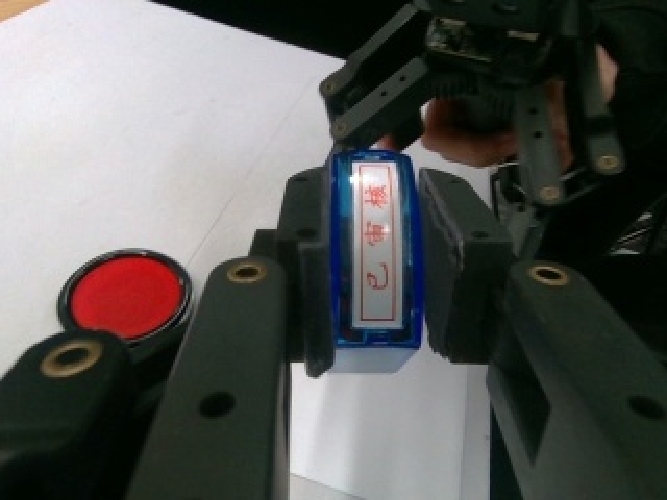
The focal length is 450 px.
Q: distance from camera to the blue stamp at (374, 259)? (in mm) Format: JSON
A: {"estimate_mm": 92}
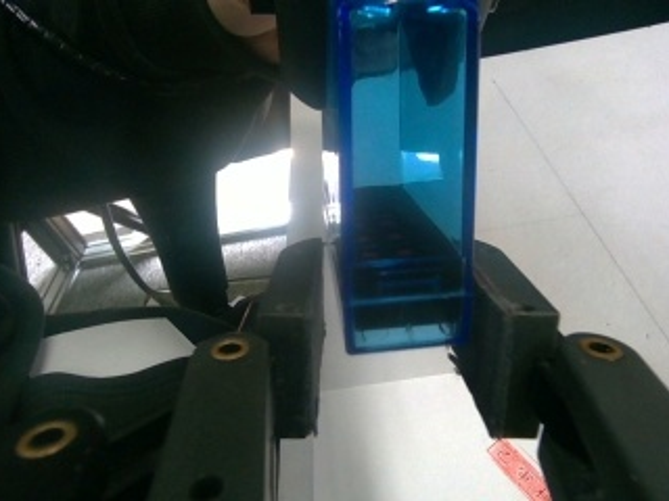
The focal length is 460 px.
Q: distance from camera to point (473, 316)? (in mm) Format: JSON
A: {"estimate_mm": 81}
